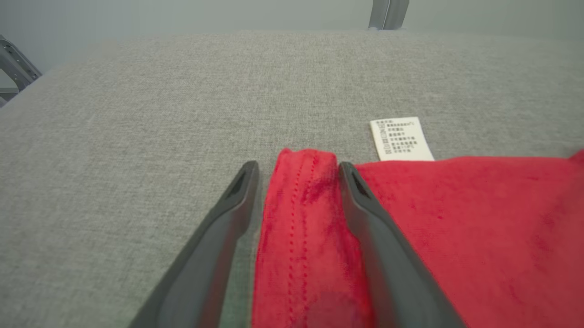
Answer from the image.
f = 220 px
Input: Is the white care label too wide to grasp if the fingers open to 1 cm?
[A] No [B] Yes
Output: [B]
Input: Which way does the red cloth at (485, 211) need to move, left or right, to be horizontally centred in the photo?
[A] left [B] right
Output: [A]
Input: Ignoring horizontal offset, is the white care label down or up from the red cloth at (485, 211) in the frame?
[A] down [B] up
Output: [B]
